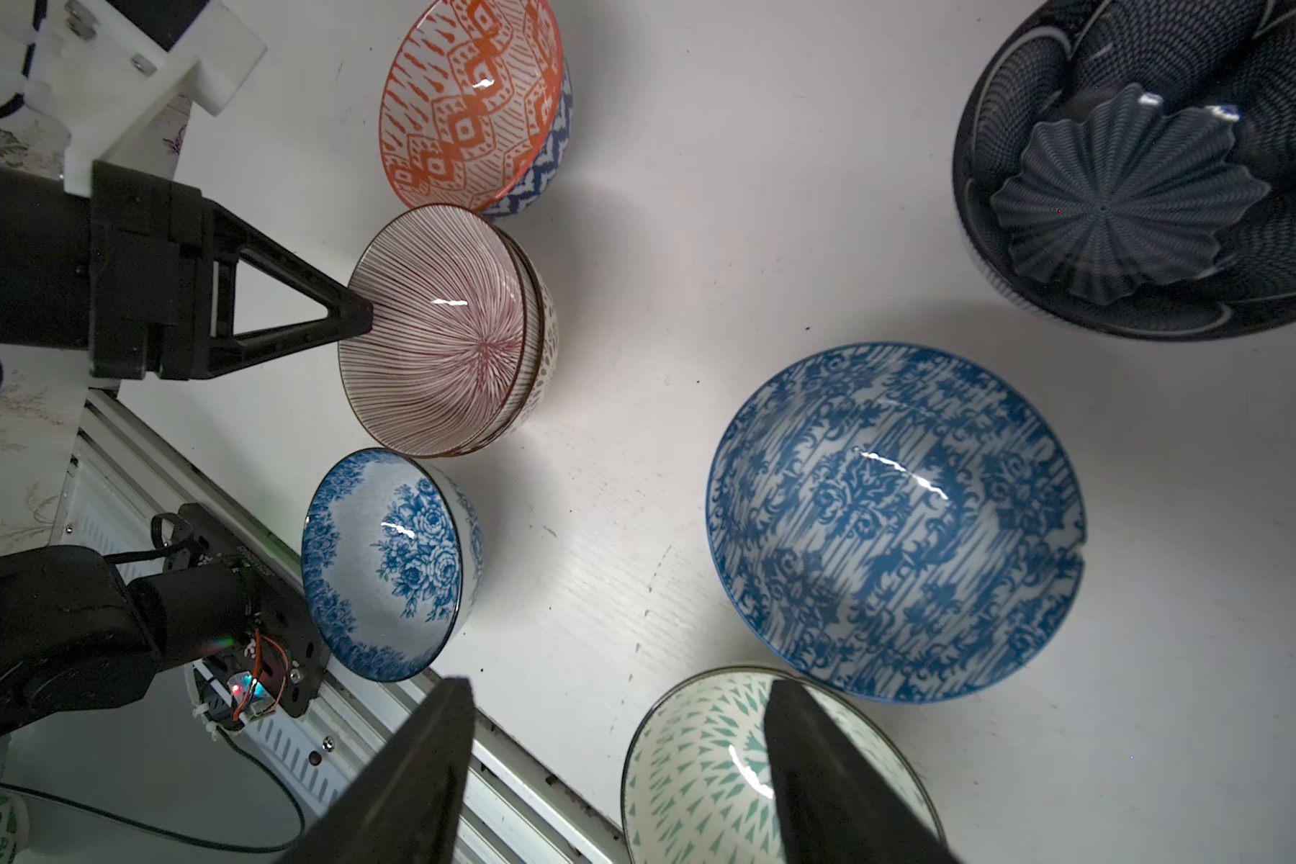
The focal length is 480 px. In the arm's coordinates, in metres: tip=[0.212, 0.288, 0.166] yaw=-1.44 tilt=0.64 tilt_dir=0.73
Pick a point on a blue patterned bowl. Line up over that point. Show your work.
Blue patterned bowl: at (895, 508)
Where the gripper would land: (710, 581)
Gap right in the image ≈ 0.070 m
Gap up in the image ≈ 0.025 m
Image right, in the arm's axes = (cos(yaw), sin(yaw)) = (cos(-1.44), sin(-1.44)) = (0.130, -0.991)
Image up, in the arm's axes = (-sin(yaw), cos(yaw)) = (0.991, 0.130)
Move = gap right × image right + gap up × image up = 0.070 × (0.130, -0.991) + 0.025 × (0.991, 0.130) = (0.034, -0.066) m
Goal = tip + move = (0.212, 0.288) + (0.034, -0.066) = (0.246, 0.222) m
Length of the move = √(0.034² + (-0.066)²) = 0.074 m
Lined up to begin with (within 0.02 m)? 0.074 ≥ 0.02, so no
